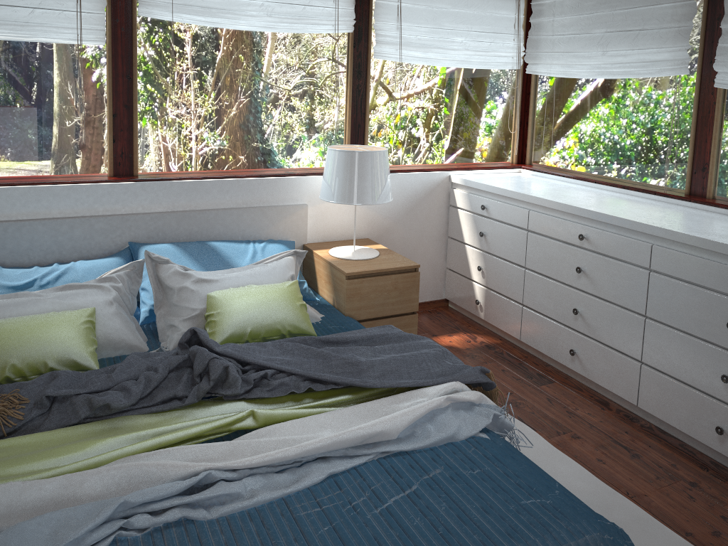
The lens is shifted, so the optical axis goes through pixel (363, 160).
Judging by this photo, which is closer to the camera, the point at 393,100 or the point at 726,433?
the point at 726,433

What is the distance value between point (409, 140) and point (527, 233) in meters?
1.03

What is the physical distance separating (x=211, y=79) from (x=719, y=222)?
2621mm

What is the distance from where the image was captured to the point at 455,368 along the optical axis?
7.42 feet

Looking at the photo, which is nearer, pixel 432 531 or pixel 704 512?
pixel 432 531

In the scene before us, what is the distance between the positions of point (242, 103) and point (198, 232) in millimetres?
759

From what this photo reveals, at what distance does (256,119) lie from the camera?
3.56m

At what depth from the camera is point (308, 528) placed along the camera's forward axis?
5.21 feet

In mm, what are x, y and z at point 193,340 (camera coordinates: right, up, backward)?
(-633, -670, -2305)

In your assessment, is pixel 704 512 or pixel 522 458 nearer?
pixel 522 458

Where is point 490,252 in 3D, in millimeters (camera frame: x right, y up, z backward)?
(751, -547, -3673)

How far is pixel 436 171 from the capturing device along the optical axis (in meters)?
4.01

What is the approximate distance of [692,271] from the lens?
2513 millimetres

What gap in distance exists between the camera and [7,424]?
1893 mm

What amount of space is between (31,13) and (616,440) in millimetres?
3255

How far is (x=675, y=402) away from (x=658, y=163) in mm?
1364

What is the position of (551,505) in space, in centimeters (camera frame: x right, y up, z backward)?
(52, -95, -171)

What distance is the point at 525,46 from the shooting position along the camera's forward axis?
14.3 feet

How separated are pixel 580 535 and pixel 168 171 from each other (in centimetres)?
257

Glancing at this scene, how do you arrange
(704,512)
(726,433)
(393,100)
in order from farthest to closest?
(393,100) → (726,433) → (704,512)

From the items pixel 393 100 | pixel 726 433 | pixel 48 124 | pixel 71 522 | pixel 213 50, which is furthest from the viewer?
pixel 393 100

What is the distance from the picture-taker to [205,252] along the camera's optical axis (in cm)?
316

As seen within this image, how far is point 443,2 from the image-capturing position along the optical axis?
157 inches
